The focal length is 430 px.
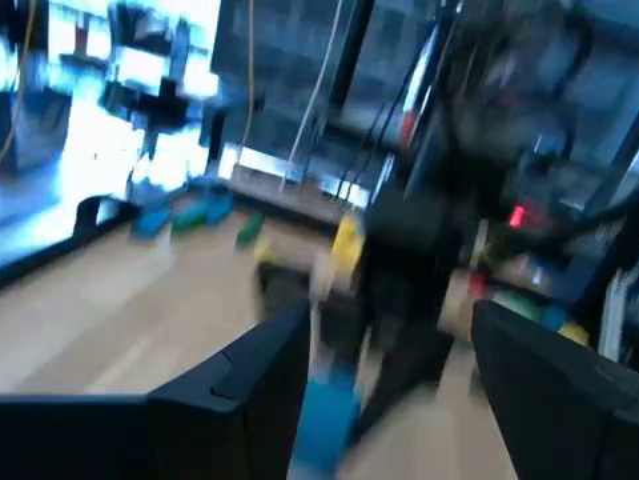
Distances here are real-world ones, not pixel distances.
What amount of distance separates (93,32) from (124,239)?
263.2 centimetres

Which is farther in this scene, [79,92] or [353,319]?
[79,92]

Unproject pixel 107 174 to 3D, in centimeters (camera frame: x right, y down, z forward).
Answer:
(-134.5, -41.8, 281.3)

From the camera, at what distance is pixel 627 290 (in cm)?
67.5

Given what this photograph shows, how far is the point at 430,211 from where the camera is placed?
0.747 feet

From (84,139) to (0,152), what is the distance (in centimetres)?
62.3

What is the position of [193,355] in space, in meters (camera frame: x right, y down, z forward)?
(-0.122, 0.113, 0.427)

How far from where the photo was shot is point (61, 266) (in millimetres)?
502

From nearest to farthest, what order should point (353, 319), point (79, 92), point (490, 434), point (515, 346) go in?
point (515, 346) < point (353, 319) < point (490, 434) < point (79, 92)

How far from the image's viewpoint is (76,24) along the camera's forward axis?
2376 mm

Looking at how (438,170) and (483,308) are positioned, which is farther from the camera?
(438,170)

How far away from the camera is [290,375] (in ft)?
0.266

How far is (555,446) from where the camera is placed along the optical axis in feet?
0.224

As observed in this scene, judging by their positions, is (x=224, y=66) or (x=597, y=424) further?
(x=224, y=66)

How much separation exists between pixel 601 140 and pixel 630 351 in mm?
2874

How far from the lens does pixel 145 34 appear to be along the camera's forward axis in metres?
2.686

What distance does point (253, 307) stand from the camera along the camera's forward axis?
0.522 m

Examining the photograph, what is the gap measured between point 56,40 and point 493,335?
8.244 ft

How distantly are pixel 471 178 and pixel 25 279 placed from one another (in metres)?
0.456

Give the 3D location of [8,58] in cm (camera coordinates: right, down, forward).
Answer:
(-157.0, -92.0, 226.5)

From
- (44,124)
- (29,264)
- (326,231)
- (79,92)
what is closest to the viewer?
(29,264)

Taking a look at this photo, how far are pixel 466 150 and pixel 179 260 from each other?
1.391 ft

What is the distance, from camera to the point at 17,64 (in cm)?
227.2
